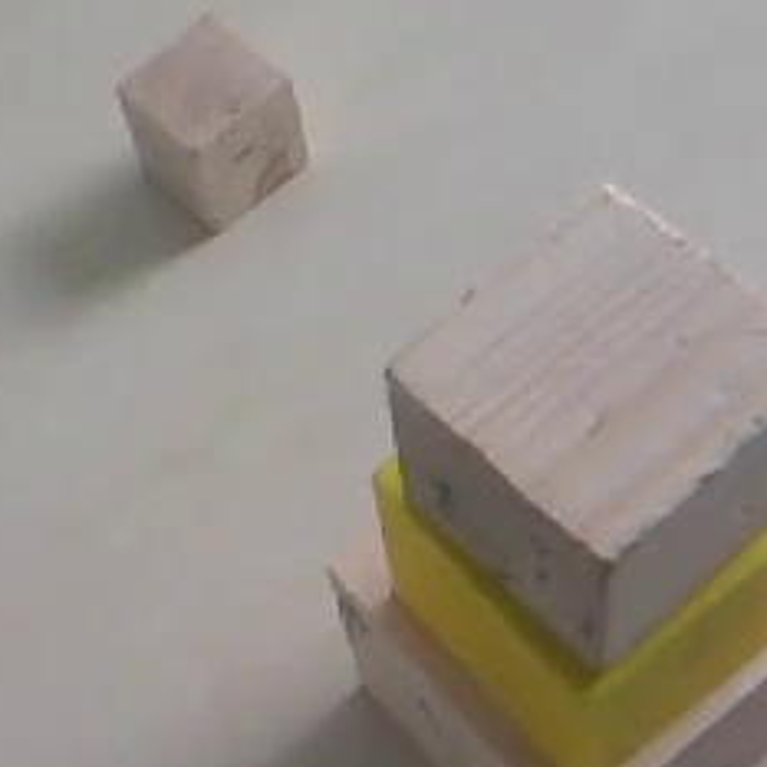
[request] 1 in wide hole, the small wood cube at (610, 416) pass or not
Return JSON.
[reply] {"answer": false}
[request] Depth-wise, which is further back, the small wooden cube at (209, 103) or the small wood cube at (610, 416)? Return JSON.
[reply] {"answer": "small wooden cube"}
